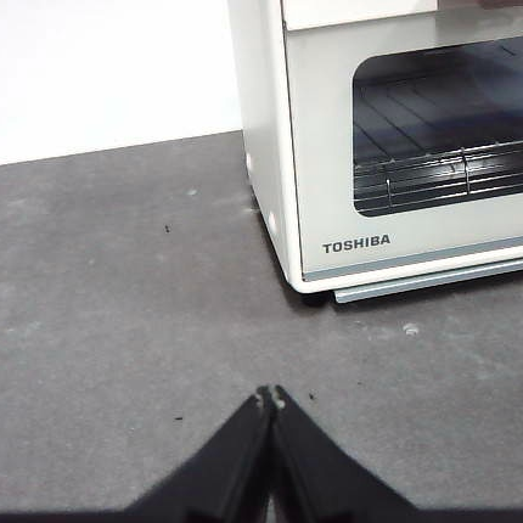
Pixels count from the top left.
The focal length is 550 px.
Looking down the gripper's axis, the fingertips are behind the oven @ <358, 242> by 22 centimetres.
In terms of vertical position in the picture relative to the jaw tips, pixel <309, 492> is further down.
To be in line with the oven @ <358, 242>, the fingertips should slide 5 centimetres right.
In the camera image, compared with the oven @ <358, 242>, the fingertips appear lower.
